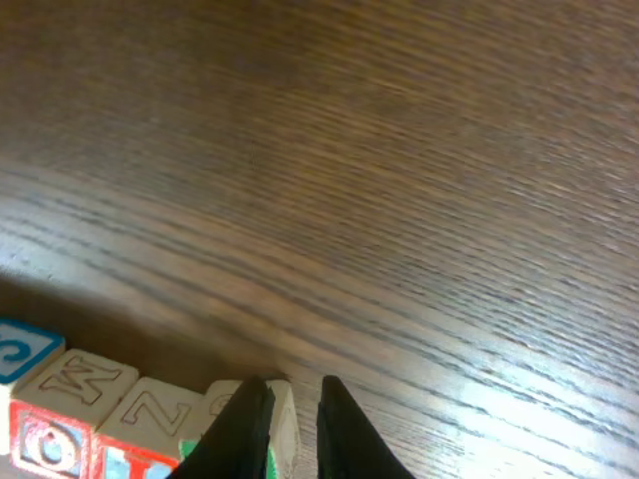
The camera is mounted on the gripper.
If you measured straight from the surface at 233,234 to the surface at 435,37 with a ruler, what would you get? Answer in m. Best guess: 0.080m.
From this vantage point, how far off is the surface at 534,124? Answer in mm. The surface at 534,124 sits about 117mm away.
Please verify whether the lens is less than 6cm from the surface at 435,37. No.
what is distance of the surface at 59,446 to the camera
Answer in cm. Depth: 13.5cm.
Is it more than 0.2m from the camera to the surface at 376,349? No.
